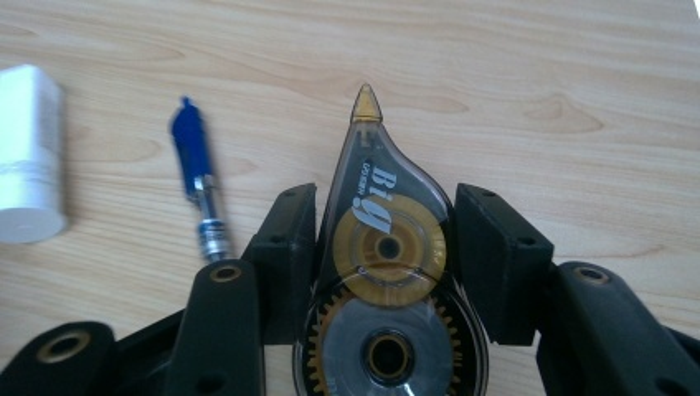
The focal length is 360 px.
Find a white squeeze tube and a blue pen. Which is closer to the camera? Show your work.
White squeeze tube: at (32, 218), depth ≈ 14.5 cm
Blue pen: at (189, 129), depth ≈ 17.1 cm
Comparison: 14.5 < 17.1
Answer: white squeeze tube
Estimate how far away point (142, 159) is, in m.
0.176
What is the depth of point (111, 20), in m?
0.224
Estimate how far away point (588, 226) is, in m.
0.155
